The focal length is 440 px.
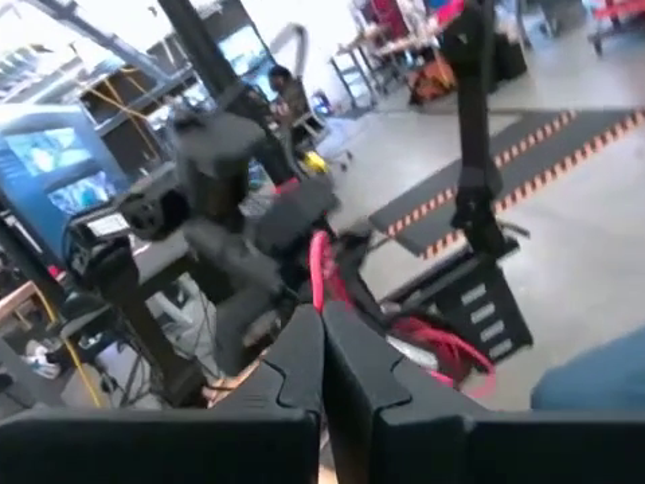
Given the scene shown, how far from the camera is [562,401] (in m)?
0.603

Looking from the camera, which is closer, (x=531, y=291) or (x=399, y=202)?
(x=531, y=291)

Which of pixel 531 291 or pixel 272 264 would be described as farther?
pixel 531 291

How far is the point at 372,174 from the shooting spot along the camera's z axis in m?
4.073

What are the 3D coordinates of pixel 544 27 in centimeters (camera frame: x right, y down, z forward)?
(215.6, -209.1, 443.5)

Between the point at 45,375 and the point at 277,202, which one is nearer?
the point at 277,202

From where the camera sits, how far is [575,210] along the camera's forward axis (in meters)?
2.084

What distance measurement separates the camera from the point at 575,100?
3071 millimetres

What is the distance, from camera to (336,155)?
16.081ft

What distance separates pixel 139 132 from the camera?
14.206 feet

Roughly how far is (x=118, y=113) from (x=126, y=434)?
4846mm

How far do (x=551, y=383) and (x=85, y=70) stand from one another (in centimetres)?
464.5

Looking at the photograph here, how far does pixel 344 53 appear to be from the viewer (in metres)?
5.092

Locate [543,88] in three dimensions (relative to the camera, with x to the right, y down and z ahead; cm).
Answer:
(174.1, -122.0, 360.4)

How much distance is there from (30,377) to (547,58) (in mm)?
4913

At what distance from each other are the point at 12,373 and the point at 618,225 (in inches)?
128.61

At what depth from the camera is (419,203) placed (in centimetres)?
299.3

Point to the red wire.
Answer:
[319, 269]
